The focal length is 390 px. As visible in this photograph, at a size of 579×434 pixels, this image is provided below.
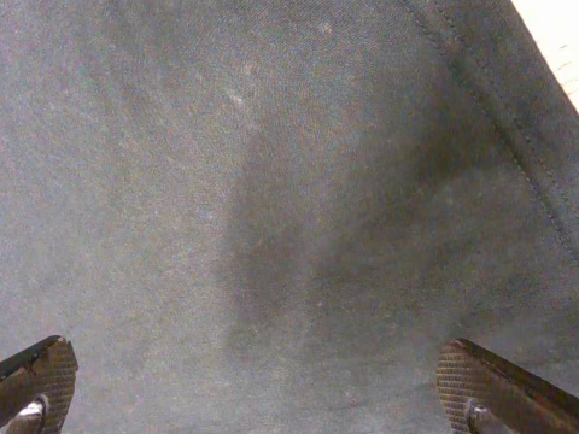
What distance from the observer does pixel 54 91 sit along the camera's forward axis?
0.172m

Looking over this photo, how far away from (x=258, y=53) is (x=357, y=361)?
133 mm

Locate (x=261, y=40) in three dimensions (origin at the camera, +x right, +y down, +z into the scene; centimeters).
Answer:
(-1.1, -6.5, 14.3)

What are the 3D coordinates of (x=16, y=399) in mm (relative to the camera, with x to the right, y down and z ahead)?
(-52, 35, 69)

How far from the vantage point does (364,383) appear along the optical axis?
175 millimetres

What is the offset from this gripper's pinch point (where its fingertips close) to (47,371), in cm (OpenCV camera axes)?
(-4.3, -0.1, -1.5)

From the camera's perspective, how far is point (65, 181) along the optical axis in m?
0.185

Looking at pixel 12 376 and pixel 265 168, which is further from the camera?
pixel 265 168

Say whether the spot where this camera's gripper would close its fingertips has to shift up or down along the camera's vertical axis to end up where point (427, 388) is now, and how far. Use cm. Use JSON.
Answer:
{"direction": "down", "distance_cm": 3.7}

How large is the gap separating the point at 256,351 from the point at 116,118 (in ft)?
0.410

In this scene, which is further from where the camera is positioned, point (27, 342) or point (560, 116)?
point (27, 342)

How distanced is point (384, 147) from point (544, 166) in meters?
0.051

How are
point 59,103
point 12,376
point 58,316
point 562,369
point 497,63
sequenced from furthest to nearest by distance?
point 58,316 → point 59,103 → point 562,369 → point 497,63 → point 12,376

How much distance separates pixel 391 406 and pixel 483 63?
0.462 feet

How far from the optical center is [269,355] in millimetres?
184

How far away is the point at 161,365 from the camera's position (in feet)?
0.671

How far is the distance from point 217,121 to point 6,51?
0.369 feet

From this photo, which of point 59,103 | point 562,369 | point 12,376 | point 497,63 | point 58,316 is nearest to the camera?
point 12,376

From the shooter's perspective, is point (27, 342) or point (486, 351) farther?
point (27, 342)

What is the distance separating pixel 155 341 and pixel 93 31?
15.1cm

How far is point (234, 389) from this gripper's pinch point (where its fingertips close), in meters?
0.116

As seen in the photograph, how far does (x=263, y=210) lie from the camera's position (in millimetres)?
163

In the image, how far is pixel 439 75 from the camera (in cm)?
13.3

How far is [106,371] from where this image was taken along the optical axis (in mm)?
217

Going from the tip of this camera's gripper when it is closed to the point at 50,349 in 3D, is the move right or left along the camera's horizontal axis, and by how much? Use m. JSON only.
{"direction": "left", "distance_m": 0.044}

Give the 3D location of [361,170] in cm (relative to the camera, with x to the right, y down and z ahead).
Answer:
(2.6, -1.7, 14.8)

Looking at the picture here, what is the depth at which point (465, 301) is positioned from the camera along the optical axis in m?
0.153
